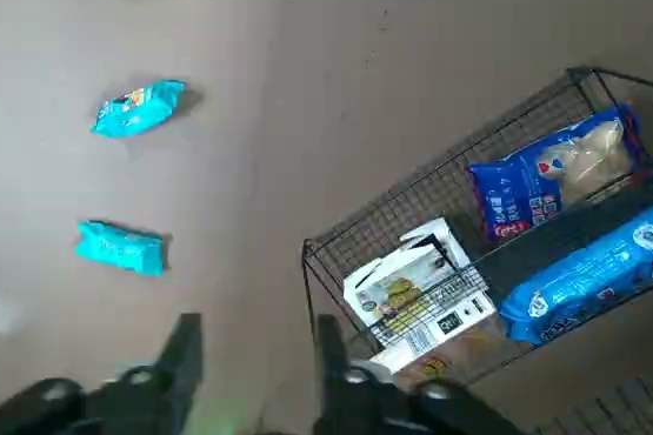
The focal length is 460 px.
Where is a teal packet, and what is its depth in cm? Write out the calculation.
Location: (105, 243)
Opposite edges: (81, 237), (161, 258)
Apparent span = sqrt((161 - 81)^2 + (258 - 237)^2) = 83 px
True span ≈ 11.6 cm
Depth = focal length * true span / apparent span = 460 * 11.6 / 83 = 64.3 cm
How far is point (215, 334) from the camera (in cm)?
67.0
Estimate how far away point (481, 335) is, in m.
0.429
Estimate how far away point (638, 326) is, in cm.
59.8
